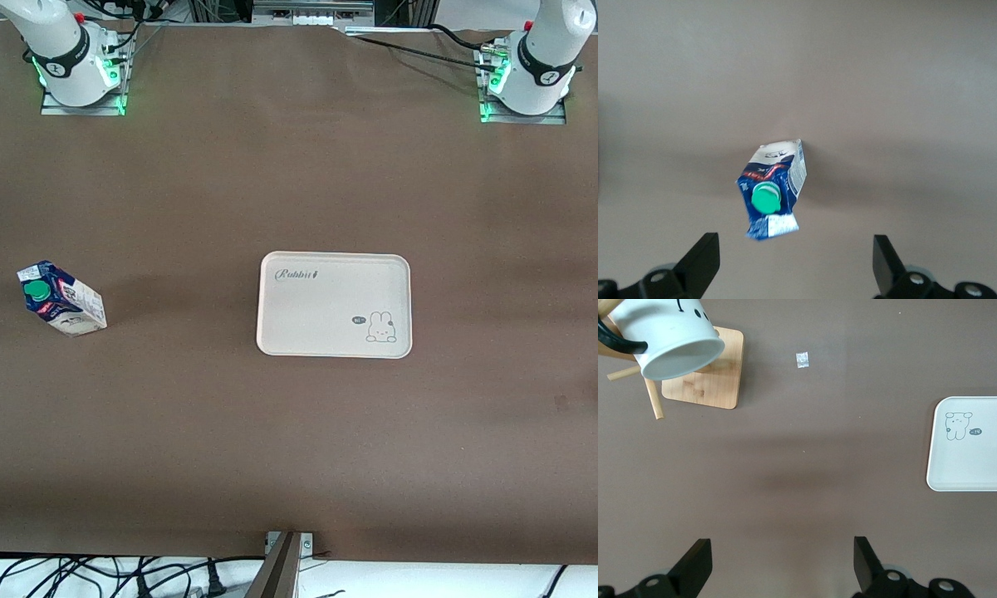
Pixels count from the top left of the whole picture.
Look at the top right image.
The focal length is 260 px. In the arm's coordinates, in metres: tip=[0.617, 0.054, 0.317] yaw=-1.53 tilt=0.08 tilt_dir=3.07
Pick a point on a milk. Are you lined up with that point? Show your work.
Milk: pixel (773, 188)
Going straight down, the gripper lands at: (809, 145)
Error right in the image ~ -0.038 m
Error up in the image ~ -0.012 m
Image right, in the arm's axes = (cos(yaw), sin(yaw)) = (cos(-1.53), sin(-1.53)) = (0.041, -0.999)
Image up, in the arm's axes = (-sin(yaw), cos(yaw)) = (0.999, 0.041)
Move = error right * image right + error up * image up = -0.038 * (0.041, -0.999) + (-0.012) * (0.999, 0.041) = (-0.014, 0.037) m
New position = tip + move = (0.617, 0.054) + (-0.014, 0.037) = (0.603, 0.091) m
Distance to move = sqrt((-0.014)**2 + 0.037**2) = 0.040 m
Lined up (within 0.02 m)? 0.040 >= 0.02, so no
